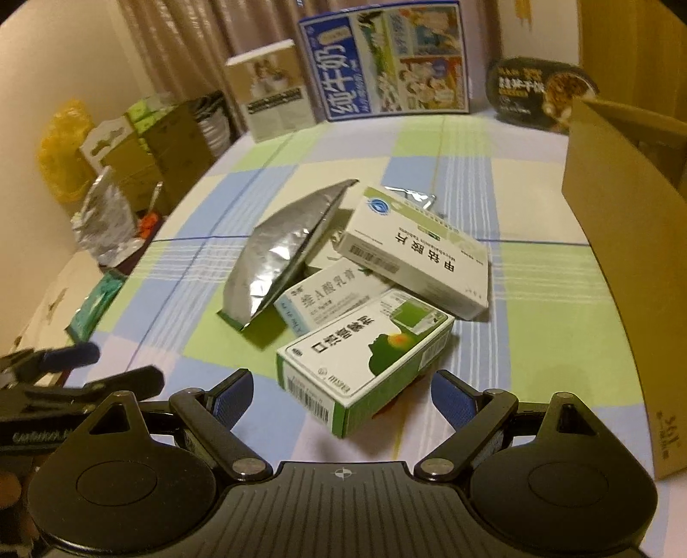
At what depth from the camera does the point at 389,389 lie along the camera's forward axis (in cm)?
17.9

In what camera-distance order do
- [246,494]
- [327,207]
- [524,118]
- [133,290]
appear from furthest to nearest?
[524,118]
[133,290]
[327,207]
[246,494]

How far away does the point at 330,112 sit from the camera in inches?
21.80

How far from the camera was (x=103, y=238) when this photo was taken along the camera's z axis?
90.2 cm

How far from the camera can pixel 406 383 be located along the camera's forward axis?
0.641 feet

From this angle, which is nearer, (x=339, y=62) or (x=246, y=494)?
(x=246, y=494)

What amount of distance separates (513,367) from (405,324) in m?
0.092

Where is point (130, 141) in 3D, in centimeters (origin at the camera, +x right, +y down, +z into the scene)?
(-77.3, -56.5, 87.5)

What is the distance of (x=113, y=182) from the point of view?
0.874 metres

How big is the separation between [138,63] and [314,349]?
2103 mm

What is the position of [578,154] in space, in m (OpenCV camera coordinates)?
(0.248, -0.151, 0.247)

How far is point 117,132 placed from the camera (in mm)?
1080

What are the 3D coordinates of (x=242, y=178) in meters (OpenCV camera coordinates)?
(-0.170, -0.199, 0.498)

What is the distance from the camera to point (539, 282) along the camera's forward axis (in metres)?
0.249

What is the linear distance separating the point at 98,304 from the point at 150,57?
1.581m

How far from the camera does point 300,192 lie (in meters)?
0.423

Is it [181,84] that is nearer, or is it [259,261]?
[259,261]

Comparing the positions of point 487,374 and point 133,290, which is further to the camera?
point 133,290

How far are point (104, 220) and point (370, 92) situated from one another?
0.990m

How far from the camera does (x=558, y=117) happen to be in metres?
0.386

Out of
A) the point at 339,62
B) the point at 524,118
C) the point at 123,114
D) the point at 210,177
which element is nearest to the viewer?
the point at 524,118

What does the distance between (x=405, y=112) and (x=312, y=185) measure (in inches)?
10.35

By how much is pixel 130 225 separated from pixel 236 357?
101.7cm
